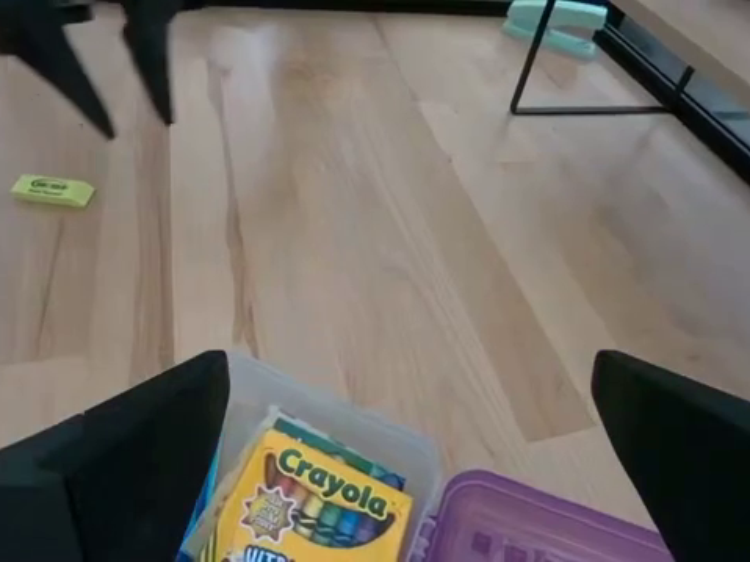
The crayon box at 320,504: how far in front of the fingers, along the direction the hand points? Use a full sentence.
Depth-wise, along the approach, the crayon box at 320,504 lies in front of the fingers by 66mm.
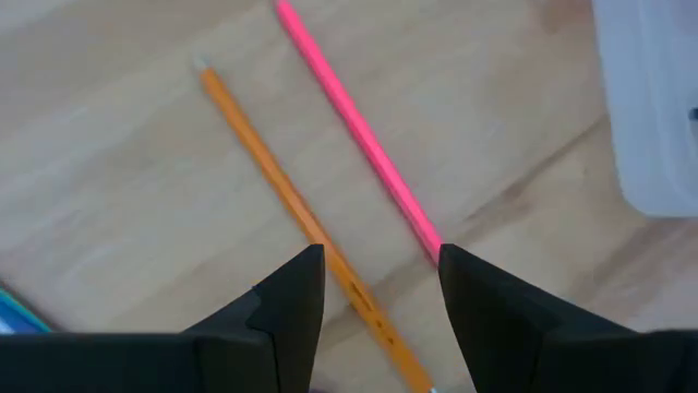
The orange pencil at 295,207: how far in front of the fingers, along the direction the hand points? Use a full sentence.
Depth-wise, along the approach, the orange pencil at 295,207 lies in front of the fingers by 34mm.
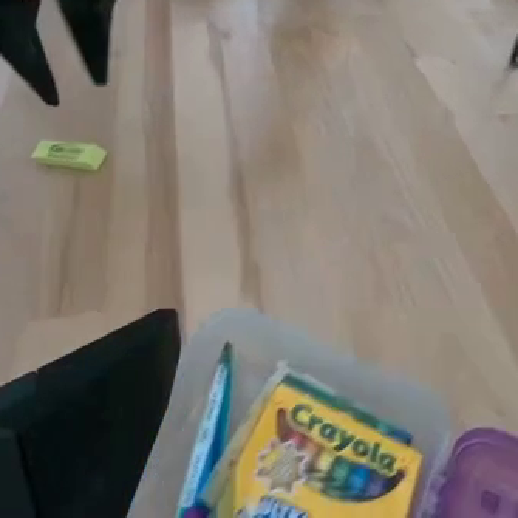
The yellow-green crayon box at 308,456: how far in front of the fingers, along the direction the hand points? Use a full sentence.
Depth-wise, along the approach, the yellow-green crayon box at 308,456 lies in front of the fingers by 67mm.
